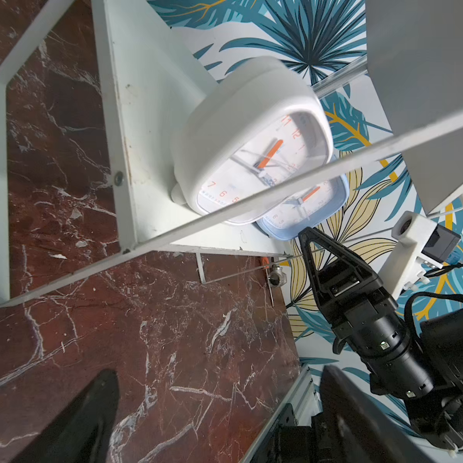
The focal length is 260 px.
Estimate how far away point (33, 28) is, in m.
0.214
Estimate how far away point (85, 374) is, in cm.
24.5
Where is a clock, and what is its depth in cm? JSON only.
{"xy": [256, 127], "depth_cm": 12.4}
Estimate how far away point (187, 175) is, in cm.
14.6
